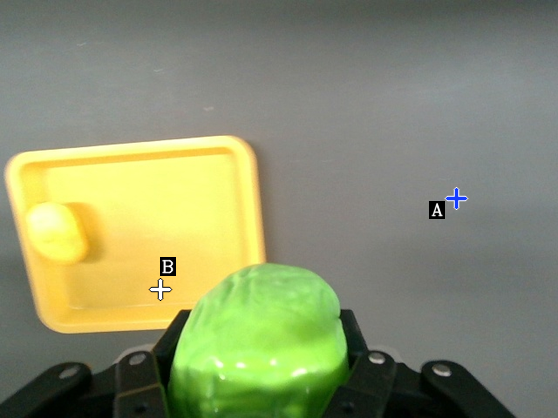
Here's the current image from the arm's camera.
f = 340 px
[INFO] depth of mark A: 462 millimetres
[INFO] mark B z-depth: 496 millimetres
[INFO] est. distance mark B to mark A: 442 millimetres
